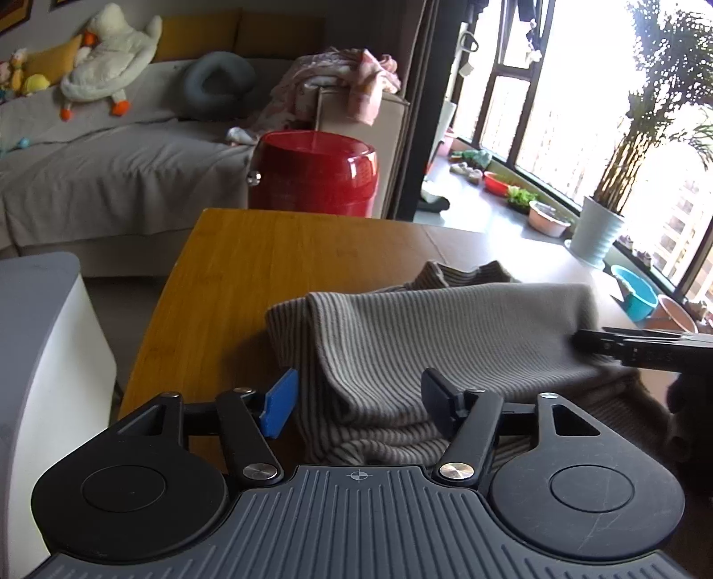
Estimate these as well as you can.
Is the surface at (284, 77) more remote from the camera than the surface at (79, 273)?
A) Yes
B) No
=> A)
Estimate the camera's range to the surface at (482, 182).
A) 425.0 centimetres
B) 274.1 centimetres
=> B)
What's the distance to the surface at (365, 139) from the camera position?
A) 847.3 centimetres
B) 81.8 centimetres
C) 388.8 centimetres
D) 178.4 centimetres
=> B)
